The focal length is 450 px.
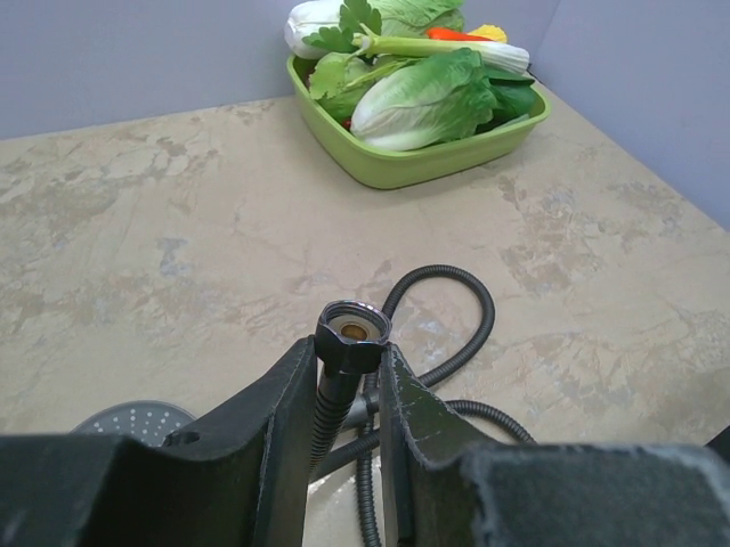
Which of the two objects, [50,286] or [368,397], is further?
[50,286]

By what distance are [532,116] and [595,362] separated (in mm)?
391

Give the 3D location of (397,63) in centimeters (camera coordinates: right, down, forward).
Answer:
(3.3, -27.6, 57.1)

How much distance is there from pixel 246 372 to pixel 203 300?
3.75 inches

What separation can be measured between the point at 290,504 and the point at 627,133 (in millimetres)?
928

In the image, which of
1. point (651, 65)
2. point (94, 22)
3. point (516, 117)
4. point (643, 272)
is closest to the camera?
point (94, 22)

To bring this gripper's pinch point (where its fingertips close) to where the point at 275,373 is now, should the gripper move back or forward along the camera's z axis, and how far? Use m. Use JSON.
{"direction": "back", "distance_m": 0.038}

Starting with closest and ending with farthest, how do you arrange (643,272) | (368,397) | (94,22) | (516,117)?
1. (368,397)
2. (94,22)
3. (643,272)
4. (516,117)

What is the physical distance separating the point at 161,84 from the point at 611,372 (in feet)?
2.22

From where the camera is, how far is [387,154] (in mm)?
528

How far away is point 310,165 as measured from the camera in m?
0.62

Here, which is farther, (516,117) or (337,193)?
(516,117)

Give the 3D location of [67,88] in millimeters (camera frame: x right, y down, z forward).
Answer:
(-383, -238, 553)

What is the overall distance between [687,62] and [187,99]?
780 millimetres

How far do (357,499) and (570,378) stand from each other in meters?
0.26

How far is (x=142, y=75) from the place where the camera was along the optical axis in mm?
586

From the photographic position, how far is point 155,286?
0.46 metres

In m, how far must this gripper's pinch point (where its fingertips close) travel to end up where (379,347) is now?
0.02

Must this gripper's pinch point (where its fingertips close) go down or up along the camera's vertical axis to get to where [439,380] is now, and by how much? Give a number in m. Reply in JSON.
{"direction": "down", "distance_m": 0.074}

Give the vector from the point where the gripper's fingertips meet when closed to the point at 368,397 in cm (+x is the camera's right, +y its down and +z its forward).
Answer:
(0.5, 8.2, 24.4)

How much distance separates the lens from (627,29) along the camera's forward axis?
76.6 centimetres

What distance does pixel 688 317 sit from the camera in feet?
1.82

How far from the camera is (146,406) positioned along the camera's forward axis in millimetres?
359

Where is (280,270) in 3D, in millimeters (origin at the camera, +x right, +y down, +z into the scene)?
(-103, -7, 498)

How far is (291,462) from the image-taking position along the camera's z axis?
0.09 metres

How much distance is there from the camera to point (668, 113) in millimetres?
747
